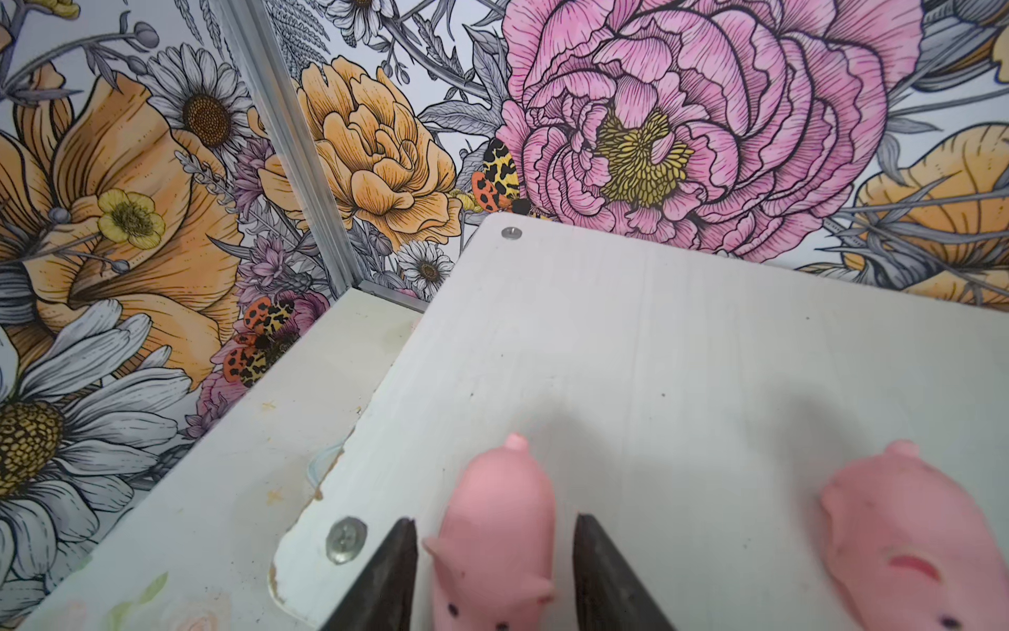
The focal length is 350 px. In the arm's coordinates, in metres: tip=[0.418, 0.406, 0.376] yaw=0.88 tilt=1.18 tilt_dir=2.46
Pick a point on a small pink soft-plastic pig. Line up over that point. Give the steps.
Small pink soft-plastic pig: at (492, 546)
Where the gripper would land: (491, 536)
Gap right in the picture: about 0.001 m
Gap up in the picture: about -0.004 m
Picture right, in the arm's axes = (cos(yaw), sin(yaw)) = (cos(0.88), sin(0.88)) = (0.637, 0.771)
Picture up, in the arm's axes = (-sin(yaw), cos(yaw)) = (-0.771, 0.637)
Move = gap right * picture right + gap up * picture up = 0.001 * (0.637, 0.771) + (-0.004) * (-0.771, 0.637) = (0.004, -0.002) m
Goal = tip + move = (0.418, 0.406) + (0.004, -0.002) = (0.422, 0.404) m
Length of the move = sqrt(0.004^2 + (-0.002)^2) = 0.004 m
Lined up before the move (within 0.02 m)? 0.004 < 0.02, so yes
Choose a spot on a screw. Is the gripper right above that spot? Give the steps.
Screw: at (348, 533)
Where the gripper would land: (491, 536)
Gap right in the picture: about -0.044 m
Gap up in the picture: about 0.004 m
Picture right, in the arm's axes = (cos(yaw), sin(yaw)) = (cos(0.88), sin(0.88)) = (0.637, 0.771)
Picture up, in the arm's axes = (-sin(yaw), cos(yaw)) = (-0.771, 0.637)
Move = gap right * picture right + gap up * picture up = -0.044 * (0.637, 0.771) + 0.004 * (-0.771, 0.637) = (-0.031, -0.031) m
Goal = tip + move = (0.418, 0.406) + (-0.031, -0.031) = (0.387, 0.375) m
Length of the move = sqrt((-0.031)^2 + (-0.031)^2) = 0.044 m
Lined up (within 0.02 m)? 0.044 >= 0.02, so no
